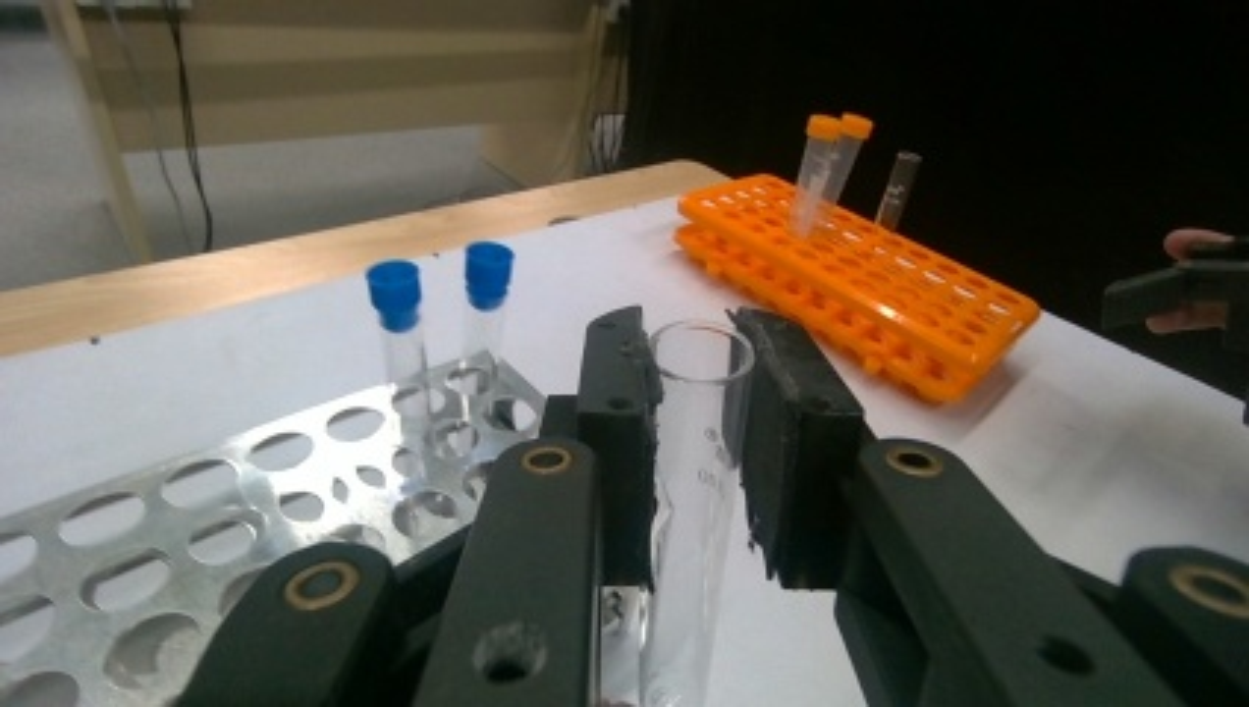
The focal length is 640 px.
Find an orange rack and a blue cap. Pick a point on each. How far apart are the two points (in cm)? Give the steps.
Orange rack: pixel (902, 310), depth ~ 39.8 cm
Blue cap: pixel (393, 275), depth ~ 19.9 cm
Gap in the image plane ~ 24.6 cm
Depth gap = 39.8 - 19.9 = 19.9 cm
Distance = sqrt(gap in the image plane**2 + depth gap**2) = sqrt(24.6**2 + 19.9**2) = 31.6 cm
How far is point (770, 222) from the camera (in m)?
0.481
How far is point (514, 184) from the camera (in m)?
2.223
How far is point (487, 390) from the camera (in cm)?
24.1
